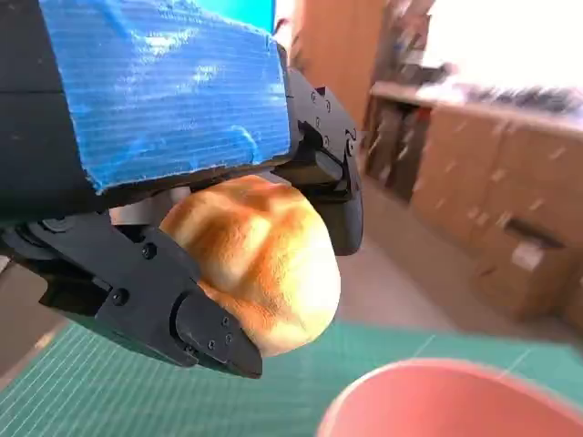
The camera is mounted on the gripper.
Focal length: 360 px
Point (535, 122) has a depth from the camera of 5.5 ft.
The distance between the lens and point (411, 305) is 5.5 ft.
The roll seen at (250, 259) is at a depth of 0.4 ft.
Checking point (450, 122) against point (138, 397), the farther from the camera turns out to be point (450, 122).
The camera depth at point (149, 381) is 1.1 ft.
The distance from point (450, 122) to the roll seen at (250, 259) is 7.9 ft.
The Euclidean distance from point (535, 122) to point (469, 318) measures 3.2 ft.
